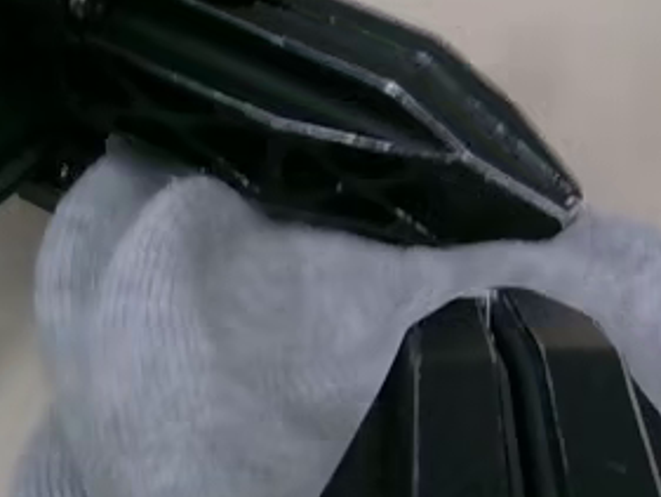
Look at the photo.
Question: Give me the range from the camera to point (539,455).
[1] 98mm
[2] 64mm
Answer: 2

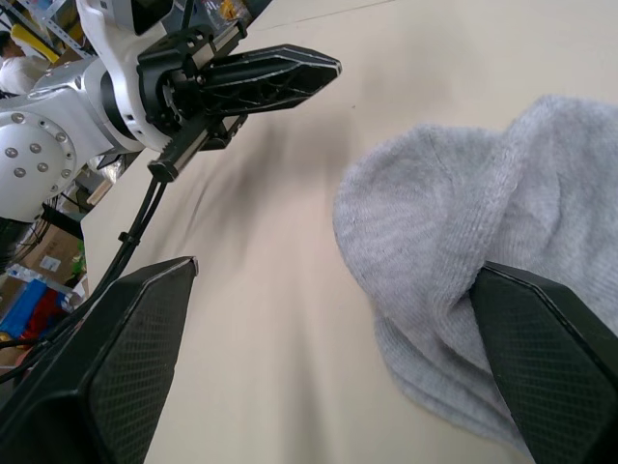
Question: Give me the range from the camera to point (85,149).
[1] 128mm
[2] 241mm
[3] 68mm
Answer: 2

